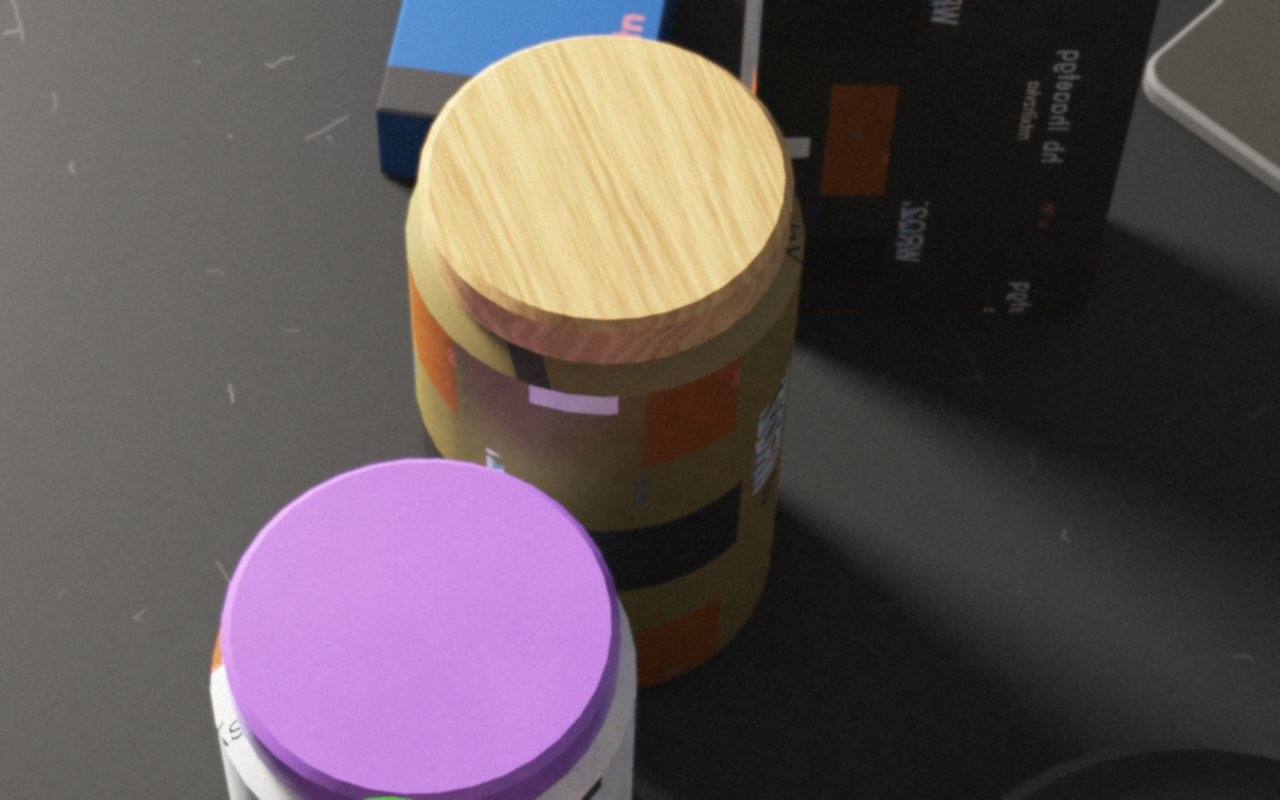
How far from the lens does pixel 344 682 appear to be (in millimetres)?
622

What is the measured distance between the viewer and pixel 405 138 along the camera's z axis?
82.0 centimetres

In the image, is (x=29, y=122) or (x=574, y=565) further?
(x=29, y=122)

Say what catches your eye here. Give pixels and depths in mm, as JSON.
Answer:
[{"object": "jar", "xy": [425, 646], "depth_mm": 627}]

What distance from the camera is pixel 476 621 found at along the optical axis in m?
0.631

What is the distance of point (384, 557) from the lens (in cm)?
63.8

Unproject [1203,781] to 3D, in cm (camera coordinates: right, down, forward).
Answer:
(12.7, 8.6, 70.8)

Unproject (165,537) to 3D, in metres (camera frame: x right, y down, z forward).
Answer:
(-0.117, 0.034, 0.771)

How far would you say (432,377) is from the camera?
670 mm

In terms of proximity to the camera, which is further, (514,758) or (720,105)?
(720,105)

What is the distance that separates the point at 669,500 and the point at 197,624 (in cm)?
14.3

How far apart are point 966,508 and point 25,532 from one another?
233mm

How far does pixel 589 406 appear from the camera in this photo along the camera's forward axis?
0.642 m

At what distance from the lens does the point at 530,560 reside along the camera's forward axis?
63.9cm

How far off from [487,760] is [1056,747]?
184 mm

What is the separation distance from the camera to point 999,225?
30.81 inches

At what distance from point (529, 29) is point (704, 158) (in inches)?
7.53
